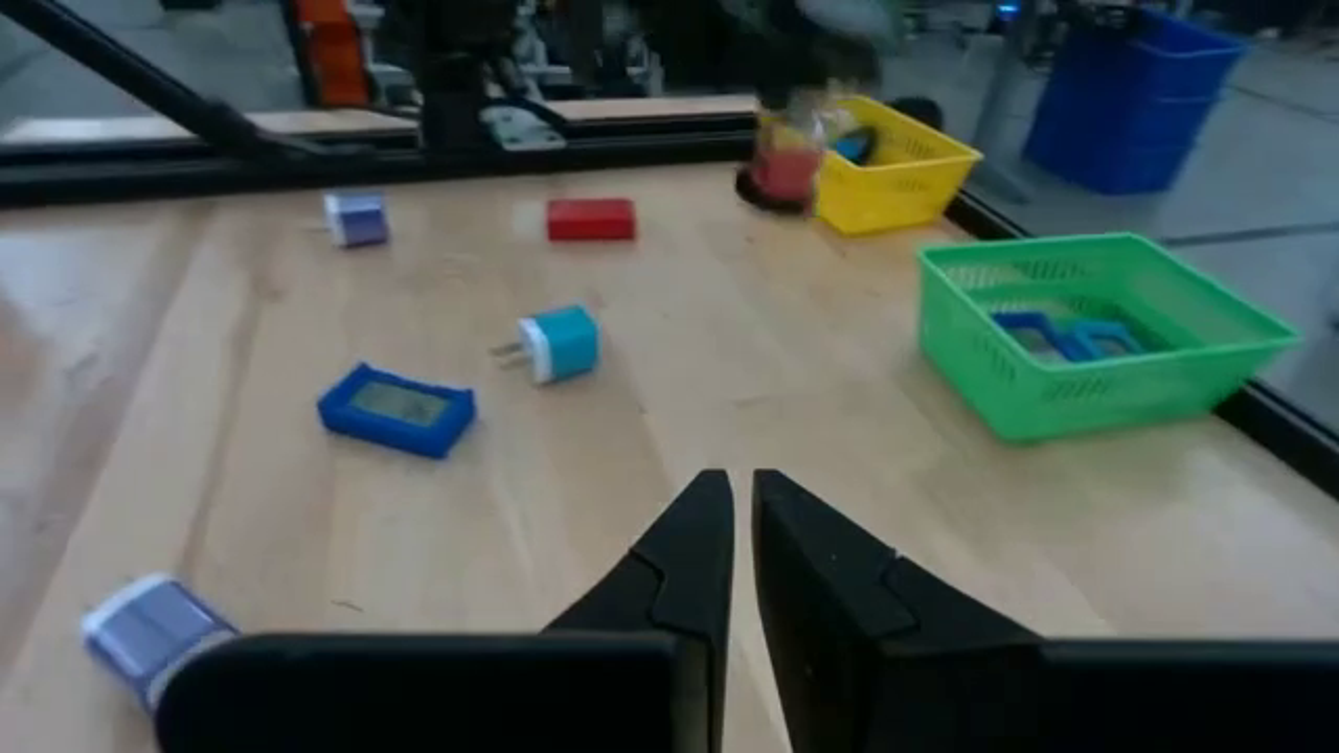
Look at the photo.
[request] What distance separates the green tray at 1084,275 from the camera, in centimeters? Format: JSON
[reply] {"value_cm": 40.3}
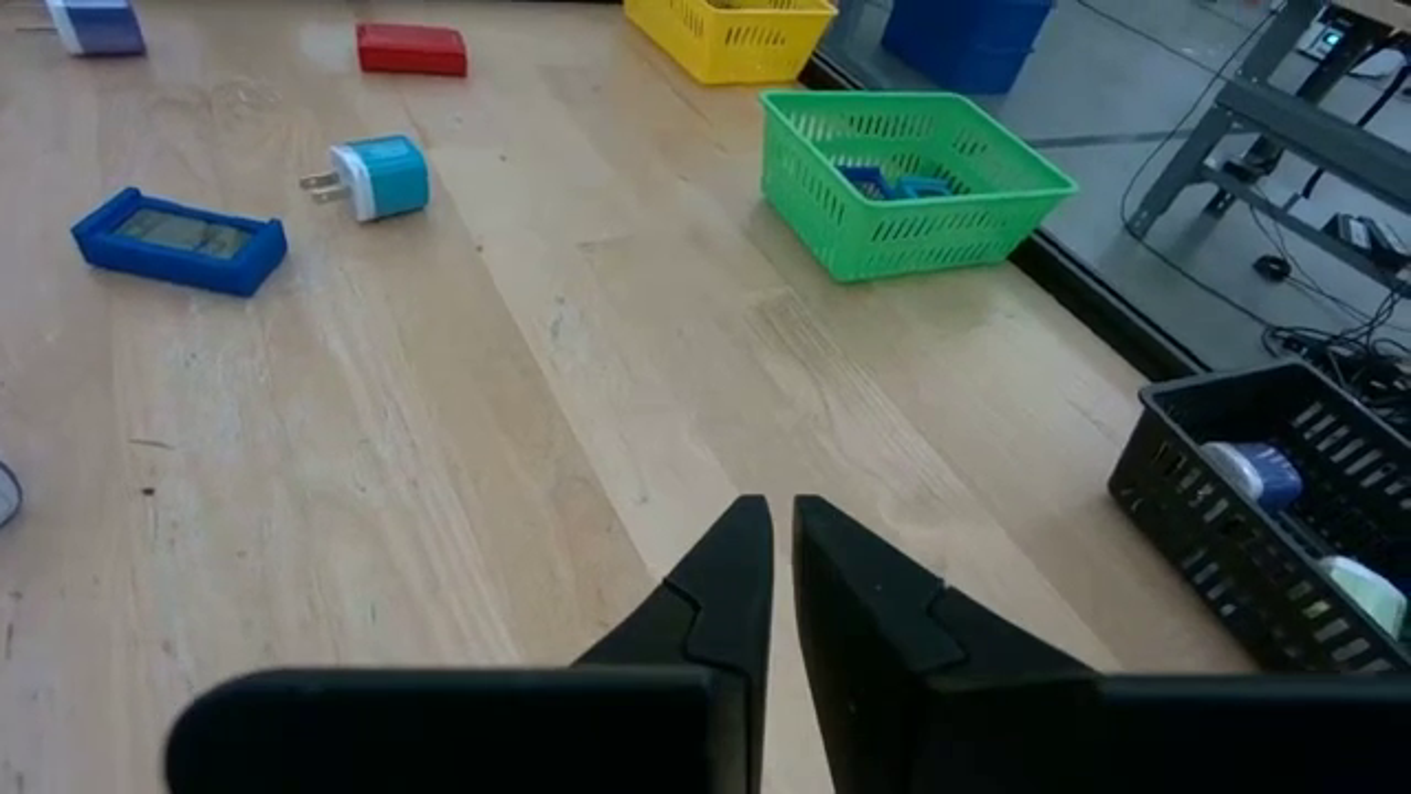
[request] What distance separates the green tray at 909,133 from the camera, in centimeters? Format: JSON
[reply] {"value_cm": 44.8}
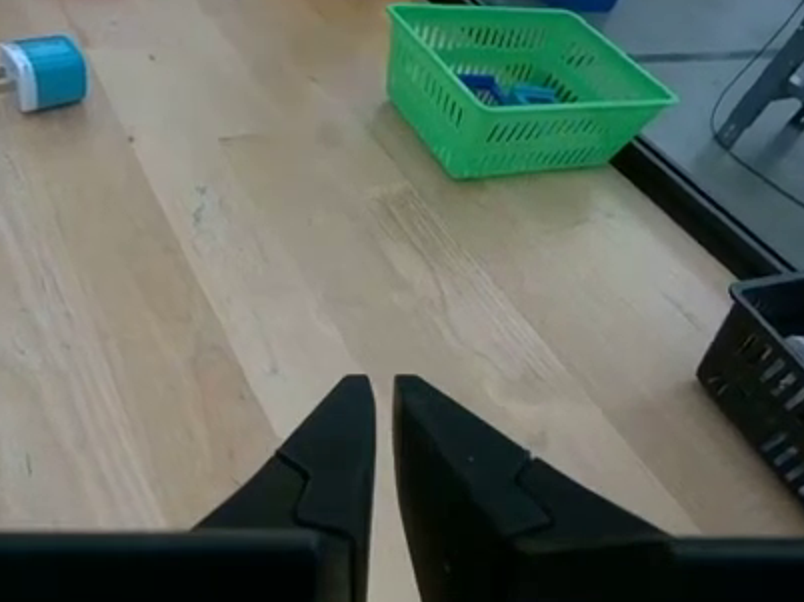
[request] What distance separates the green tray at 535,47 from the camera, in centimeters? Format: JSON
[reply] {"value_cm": 44.9}
